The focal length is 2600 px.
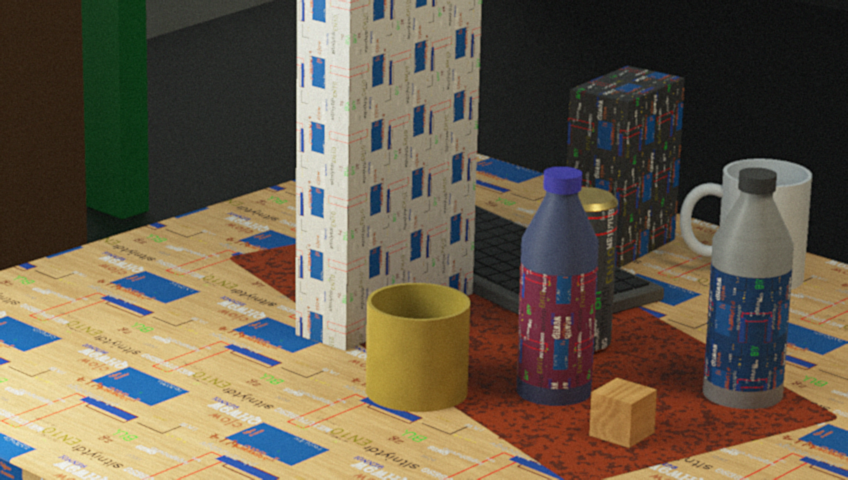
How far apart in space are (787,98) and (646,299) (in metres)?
3.047

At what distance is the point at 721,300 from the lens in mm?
2069

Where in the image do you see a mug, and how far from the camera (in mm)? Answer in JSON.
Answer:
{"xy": [417, 347], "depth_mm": 2050}

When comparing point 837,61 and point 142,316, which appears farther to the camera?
point 837,61

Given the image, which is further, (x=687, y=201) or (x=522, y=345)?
(x=687, y=201)

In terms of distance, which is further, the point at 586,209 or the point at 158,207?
the point at 158,207

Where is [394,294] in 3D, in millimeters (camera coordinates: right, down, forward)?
(-24, 44, 2114)

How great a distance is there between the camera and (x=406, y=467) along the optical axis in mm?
1971

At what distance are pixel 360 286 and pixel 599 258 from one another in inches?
7.93

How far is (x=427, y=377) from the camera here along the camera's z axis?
81.09 inches

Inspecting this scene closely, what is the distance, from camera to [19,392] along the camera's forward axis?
82.24 inches

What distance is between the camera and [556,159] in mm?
4868

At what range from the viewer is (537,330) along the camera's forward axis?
6.788 feet

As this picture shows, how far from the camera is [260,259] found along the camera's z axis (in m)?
2.388

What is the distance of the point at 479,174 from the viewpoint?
103.71 inches

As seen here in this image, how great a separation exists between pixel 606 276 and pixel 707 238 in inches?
12.79

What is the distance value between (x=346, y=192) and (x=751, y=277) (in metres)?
0.340

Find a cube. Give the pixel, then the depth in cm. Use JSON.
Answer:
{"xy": [623, 412], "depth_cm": 200.8}

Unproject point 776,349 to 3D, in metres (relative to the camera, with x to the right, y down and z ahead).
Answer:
(0.282, 0.088, 2.079)
